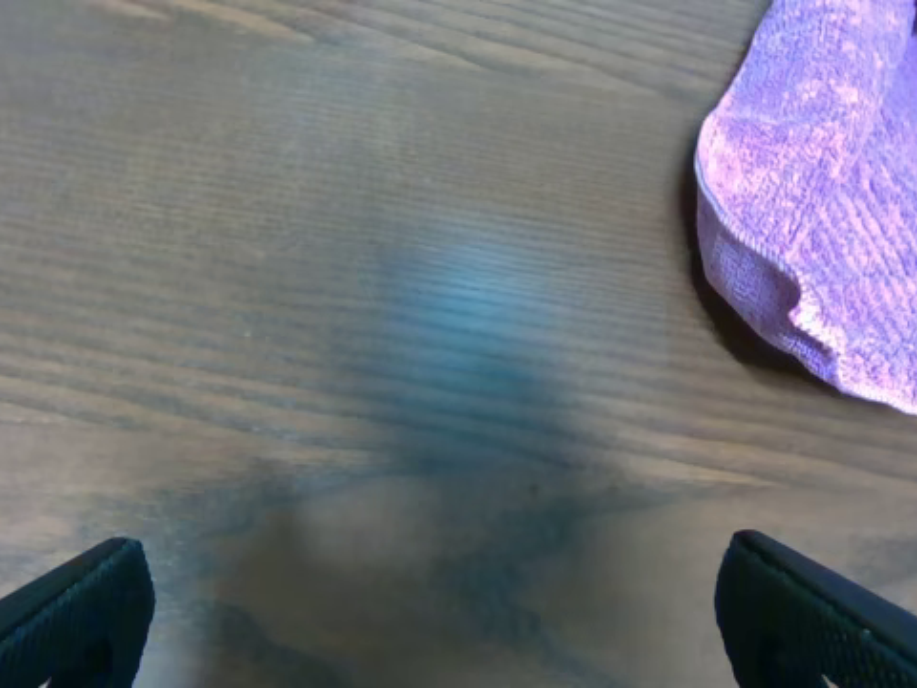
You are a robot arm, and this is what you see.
Input: Would the gripper have to move left or right to meet the cloth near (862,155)?
Output: right
Input: How far is the cloth in front of your fingers, counting only the gripper's forward direction? Report lengths in mm. Leave out the unit.
Output: 219
Input: wrist view, fingers at the cloth, up or down?
Output: up
